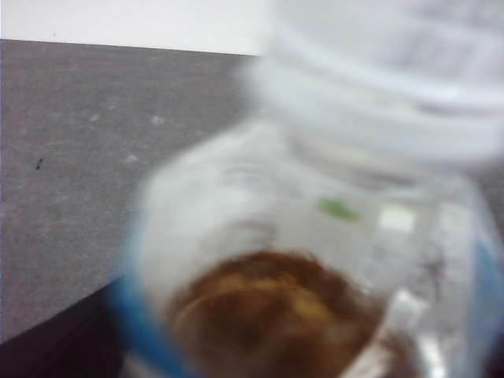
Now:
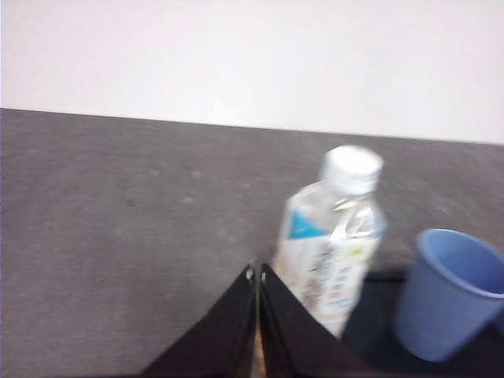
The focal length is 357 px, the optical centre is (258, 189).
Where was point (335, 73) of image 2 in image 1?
out of view
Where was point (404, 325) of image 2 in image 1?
out of view
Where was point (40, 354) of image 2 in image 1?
out of view
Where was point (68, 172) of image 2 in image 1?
out of view
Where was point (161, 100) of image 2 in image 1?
[125, 16]
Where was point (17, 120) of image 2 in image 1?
out of view
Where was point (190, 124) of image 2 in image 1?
[169, 51]
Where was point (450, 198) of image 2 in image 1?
out of view
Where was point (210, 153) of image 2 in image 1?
[185, 91]
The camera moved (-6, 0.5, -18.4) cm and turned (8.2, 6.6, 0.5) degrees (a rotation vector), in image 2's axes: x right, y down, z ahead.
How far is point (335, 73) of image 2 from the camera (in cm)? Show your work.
Same point in image 1: out of view, so can't triangulate
Depth by eye ≈ 72.3 cm
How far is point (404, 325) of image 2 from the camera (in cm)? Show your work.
Same point in image 1: out of view, so can't triangulate
Depth by eye ≈ 35.3 cm
